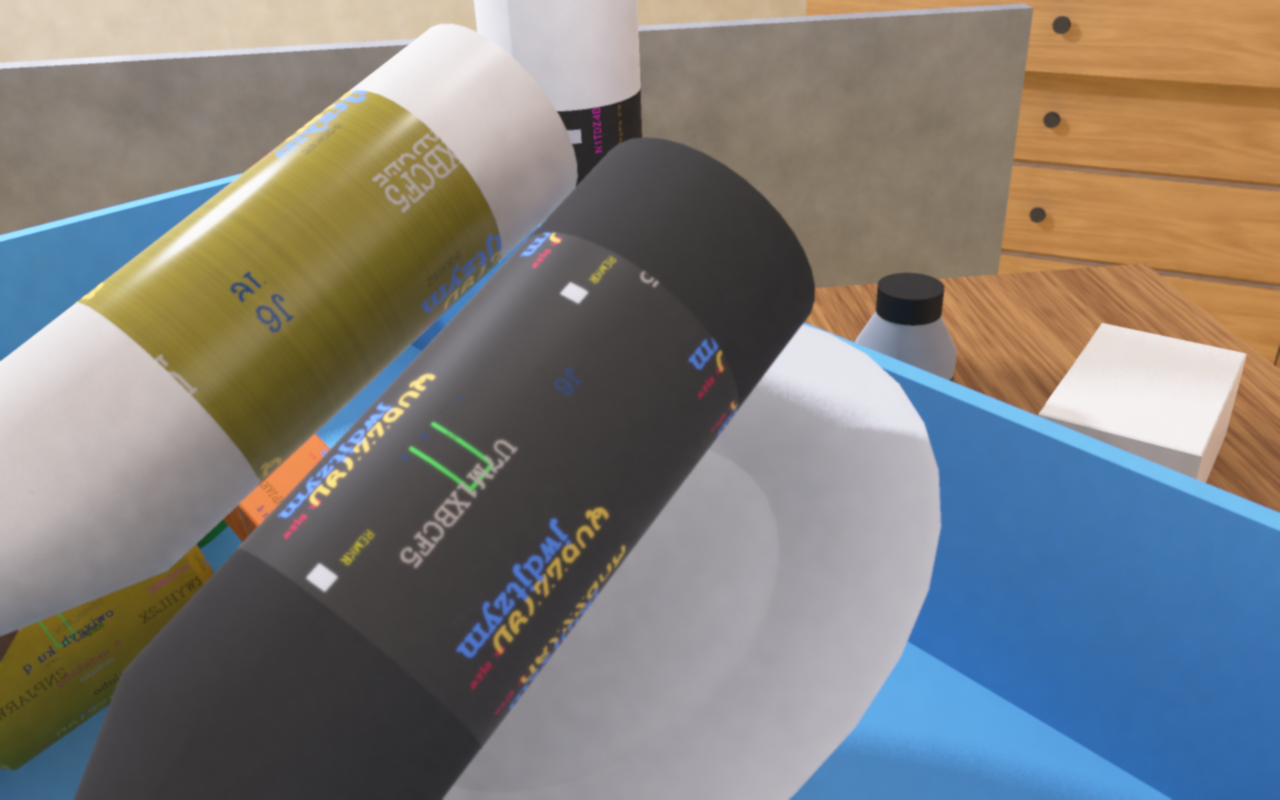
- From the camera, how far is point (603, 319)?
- Its depth is about 27.4 centimeters.
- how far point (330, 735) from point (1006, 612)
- I'd say 26.5 centimeters.
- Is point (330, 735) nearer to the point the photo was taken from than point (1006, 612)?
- yes
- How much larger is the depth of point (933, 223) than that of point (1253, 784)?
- 67.6 centimeters, approximately.
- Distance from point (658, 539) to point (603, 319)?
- The distance is about 10.3 centimeters.
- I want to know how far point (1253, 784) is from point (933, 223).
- ~73.7 centimeters
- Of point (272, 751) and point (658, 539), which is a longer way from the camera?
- Point (658, 539) sits farther back.
